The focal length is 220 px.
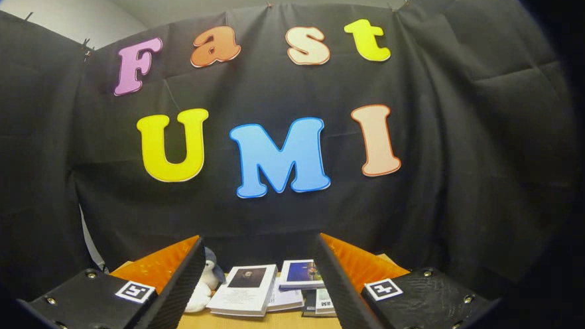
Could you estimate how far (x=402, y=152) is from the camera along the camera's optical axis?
0.793 m

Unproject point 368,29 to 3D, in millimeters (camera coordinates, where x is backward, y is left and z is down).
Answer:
(-826, -409, -741)

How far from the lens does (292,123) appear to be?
782mm

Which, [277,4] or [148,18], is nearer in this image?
[277,4]

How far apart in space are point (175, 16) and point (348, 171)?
2.807 metres

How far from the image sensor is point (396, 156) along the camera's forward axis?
0.788m

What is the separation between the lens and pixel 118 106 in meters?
0.763

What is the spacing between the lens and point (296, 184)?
765mm

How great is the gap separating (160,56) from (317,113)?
81.2cm

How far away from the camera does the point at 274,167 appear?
0.765 meters

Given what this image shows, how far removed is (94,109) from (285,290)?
127.6 centimetres

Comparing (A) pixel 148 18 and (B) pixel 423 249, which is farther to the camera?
(A) pixel 148 18

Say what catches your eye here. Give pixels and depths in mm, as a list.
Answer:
- white plush toy (201, 290): 482 mm
- white booklet (245, 288): 517 mm

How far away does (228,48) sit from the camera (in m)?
0.802

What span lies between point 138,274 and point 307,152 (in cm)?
71.6

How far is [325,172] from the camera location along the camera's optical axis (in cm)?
77.4

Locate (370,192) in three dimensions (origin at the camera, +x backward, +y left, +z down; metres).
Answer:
(-0.783, -0.297, 0.123)
